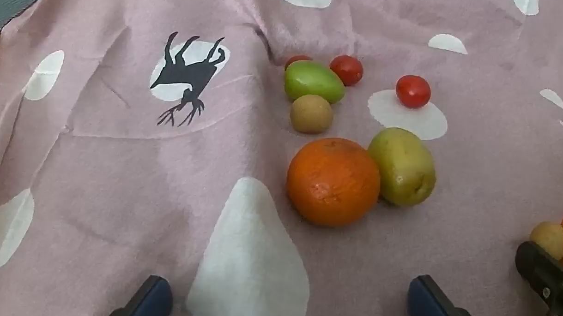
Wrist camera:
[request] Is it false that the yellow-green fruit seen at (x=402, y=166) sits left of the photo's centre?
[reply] Yes.
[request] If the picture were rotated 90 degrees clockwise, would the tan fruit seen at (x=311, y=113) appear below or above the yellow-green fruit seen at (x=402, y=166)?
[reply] Above.
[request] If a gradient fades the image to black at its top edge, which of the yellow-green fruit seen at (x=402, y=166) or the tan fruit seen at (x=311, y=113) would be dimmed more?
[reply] The tan fruit.
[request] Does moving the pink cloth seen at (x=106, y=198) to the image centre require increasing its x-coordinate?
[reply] Yes.
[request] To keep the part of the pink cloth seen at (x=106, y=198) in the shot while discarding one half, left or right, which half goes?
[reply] Right.
